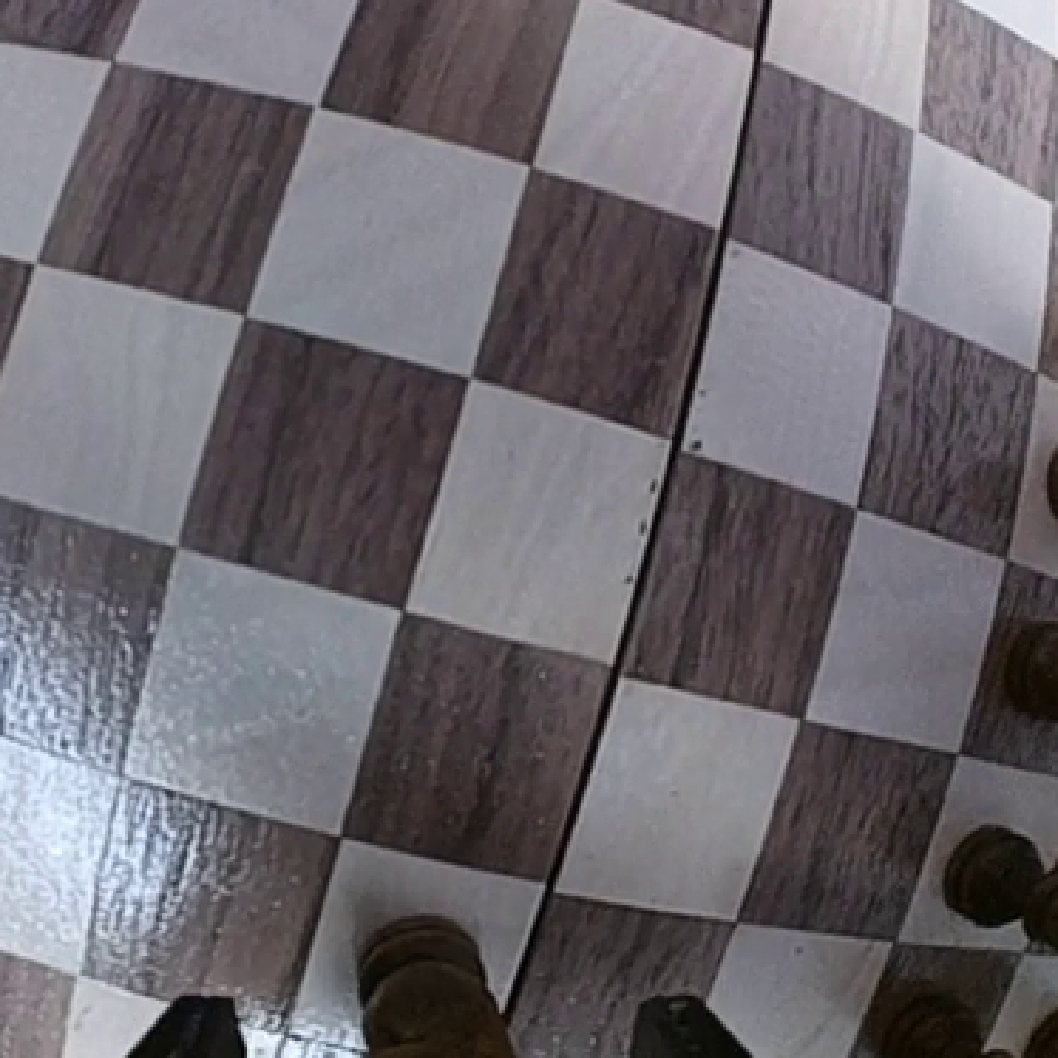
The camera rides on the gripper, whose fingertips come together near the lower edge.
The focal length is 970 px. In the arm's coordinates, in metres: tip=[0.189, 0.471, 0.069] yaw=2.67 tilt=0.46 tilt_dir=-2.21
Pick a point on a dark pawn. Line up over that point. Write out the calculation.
Dark pawn: at (994, 880)
Going straight down, the gripper lands at: (434, 1049)
Offset right in the picture ~ 0.086 m
Offset up in the picture ~ 0.003 m
Picture right, in the arm's axes = (cos(yaw), sin(yaw)) = (cos(2.67), sin(2.67)) = (-0.891, 0.454)
Picture up, in the arm's axes = (-sin(yaw), cos(yaw)) = (-0.454, -0.891)
Move = offset right * picture right + offset up * picture up = 0.086 * (-0.891, 0.454) + 0.003 * (-0.454, -0.891) = (-0.078, 0.036) m
Goal = tip + move = (0.189, 0.471) + (-0.078, 0.036) = (0.111, 0.507) m
Length of the move = sqrt((-0.078)**2 + 0.036**2) = 0.086 m
Lined up to begin with (within 0.02 m)? 0.086 >= 0.02, so no
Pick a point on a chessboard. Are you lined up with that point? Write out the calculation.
Chessboard: at (441, 384)
Going straight down, the gripper lands at: (434, 1049)
Offset right in the picture ~ 0.004 m
Offset up in the picture ~ 0.075 m
Picture right, in the arm's axes = (cos(yaw), sin(yaw)) = (cos(2.67), sin(2.67)) = (-0.891, 0.454)
Picture up, in the arm's axes = (-sin(yaw), cos(yaw)) = (-0.454, -0.891)
Move = offset right * picture right + offset up * picture up = 0.004 * (-0.891, 0.454) + 0.075 * (-0.454, -0.891) = (-0.038, -0.065) m
Goal = tip + move = (0.189, 0.471) + (-0.038, -0.065) = (0.151, 0.406) m
Length of the move = sqrt((-0.038)**2 + (-0.065)**2) = 0.075 m
Lined up (within 0.02 m)? 0.075 >= 0.02, so no
